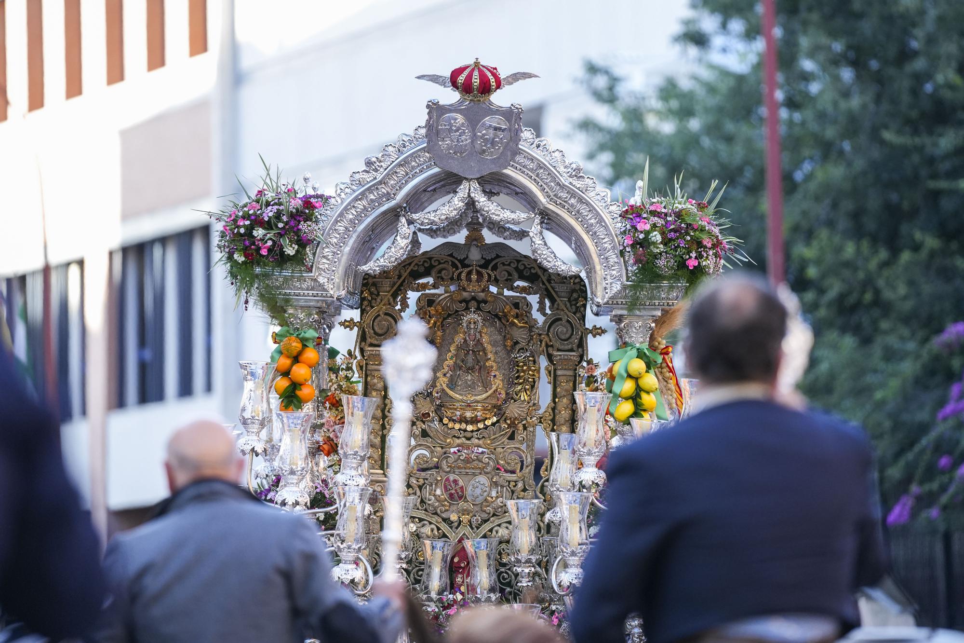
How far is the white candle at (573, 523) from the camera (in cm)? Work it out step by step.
Edge pixels: (573, 504), (574, 547)
Physical size ≈ 22.3 cm
Size in the image = √((574 - 573)² + (547 - 504)²) = 43 px
Focal length ≈ 2740 px
Depth = focal length × physical size / size in the image = 2740 × 22.3 / 43 = 1421.0 cm
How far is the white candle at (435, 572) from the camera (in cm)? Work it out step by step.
Edge pixels: (437, 550), (433, 595)
Physical size ≈ 24.2 cm
Size in the image = √((437 - 433)² + (595 - 550)²) = 45 px
Depth = focal length × physical size / size in the image = 2740 × 24.2 / 45 = 1473.5 cm
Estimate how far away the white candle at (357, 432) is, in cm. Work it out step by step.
Edge pixels: (360, 411), (360, 452)
Physical size ≈ 20.7 cm
Size in the image = 452 - 411 = 41 px
Depth = focal length × physical size / size in the image = 2740 × 20.7 / 41 = 1383.4 cm
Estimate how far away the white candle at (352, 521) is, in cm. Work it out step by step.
Edge pixels: (352, 504), (350, 542)
Physical size ≈ 19.2 cm
Size in the image = √((352 - 350)² + (542 - 504)²) = 38 px
Depth = focal length × physical size / size in the image = 2740 × 19.2 / 38 = 1384.4 cm
